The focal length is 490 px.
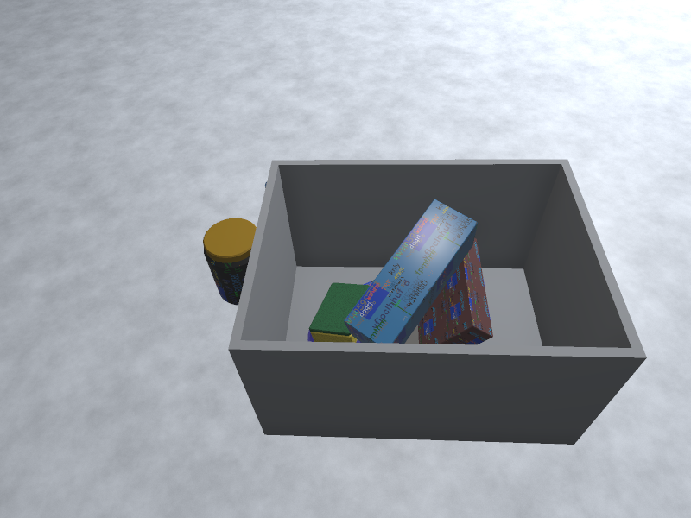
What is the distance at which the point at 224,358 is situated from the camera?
730mm

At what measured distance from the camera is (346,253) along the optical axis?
2.649 feet

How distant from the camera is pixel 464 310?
0.637 metres

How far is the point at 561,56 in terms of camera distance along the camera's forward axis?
4.187 ft

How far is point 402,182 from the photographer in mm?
689

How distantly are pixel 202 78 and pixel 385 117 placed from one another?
0.507 meters

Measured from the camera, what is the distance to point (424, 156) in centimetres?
102.6

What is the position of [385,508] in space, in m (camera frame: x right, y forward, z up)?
(0.048, 0.588, -0.299)

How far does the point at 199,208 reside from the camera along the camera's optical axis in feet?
3.115

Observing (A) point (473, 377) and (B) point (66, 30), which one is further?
(B) point (66, 30)

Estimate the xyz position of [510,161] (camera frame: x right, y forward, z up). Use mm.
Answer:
(221, 659, 130)

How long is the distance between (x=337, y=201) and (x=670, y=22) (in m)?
1.272

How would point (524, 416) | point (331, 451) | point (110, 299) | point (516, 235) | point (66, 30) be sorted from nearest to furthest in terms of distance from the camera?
point (524, 416) → point (331, 451) → point (516, 235) → point (110, 299) → point (66, 30)

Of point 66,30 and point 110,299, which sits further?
point 66,30

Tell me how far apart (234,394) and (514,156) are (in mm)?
721

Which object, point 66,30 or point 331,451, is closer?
point 331,451

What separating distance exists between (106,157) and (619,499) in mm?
1097

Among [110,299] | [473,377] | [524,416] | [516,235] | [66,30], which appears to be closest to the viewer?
[473,377]

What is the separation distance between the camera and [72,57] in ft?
4.537

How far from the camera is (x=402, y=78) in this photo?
1234 mm

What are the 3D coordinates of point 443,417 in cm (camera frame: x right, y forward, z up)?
(11.6, 58.4, -18.8)

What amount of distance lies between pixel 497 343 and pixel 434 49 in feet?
3.004

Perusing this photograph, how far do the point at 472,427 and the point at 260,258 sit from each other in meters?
0.330
